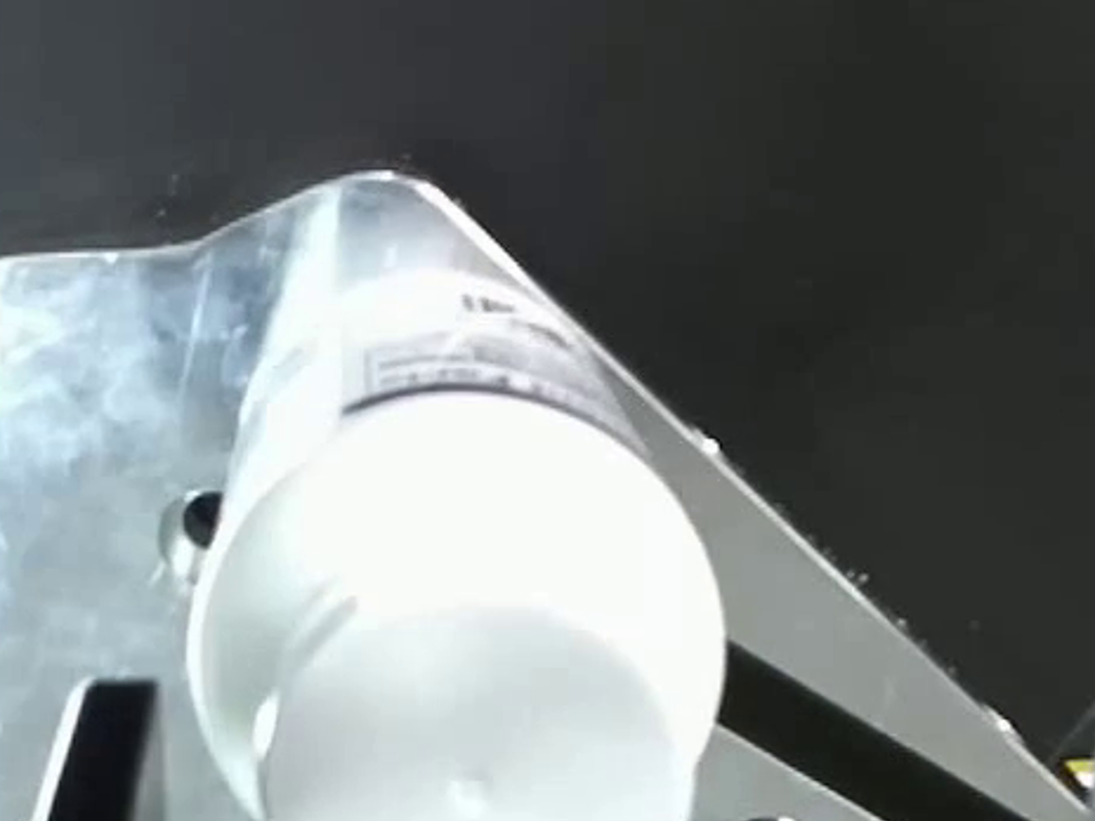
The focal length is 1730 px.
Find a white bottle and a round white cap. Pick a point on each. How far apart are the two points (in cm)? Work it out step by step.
White bottle: at (456, 614), depth: about 15.7 cm
Round white cap: at (477, 767), depth: about 15.6 cm
Gap across the image: about 1.4 cm
Depth gap = 15.7 - 15.6 = 0.1 cm
Straight-line distance = sqrt(gap across the image^2 + depth gap^2) = sqrt(1.4^2 + 0.1^2) = 1.4 cm
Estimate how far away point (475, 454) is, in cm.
16.9
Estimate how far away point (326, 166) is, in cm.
25.5
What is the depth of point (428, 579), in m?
0.158
